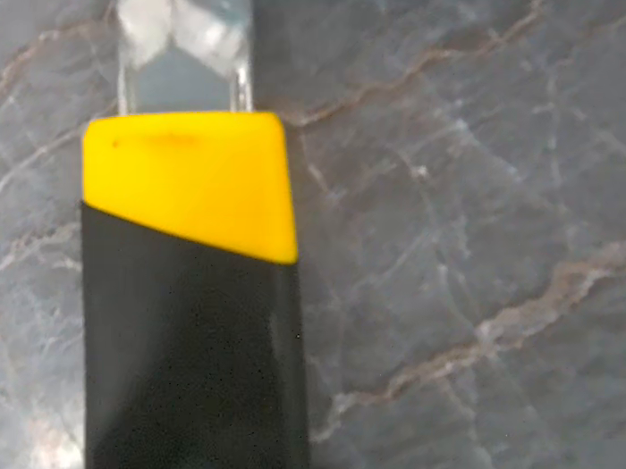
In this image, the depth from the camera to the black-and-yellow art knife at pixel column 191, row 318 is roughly eight centimetres.
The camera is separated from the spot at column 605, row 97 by nine centimetres.
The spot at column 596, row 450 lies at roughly ten centimetres from the camera.
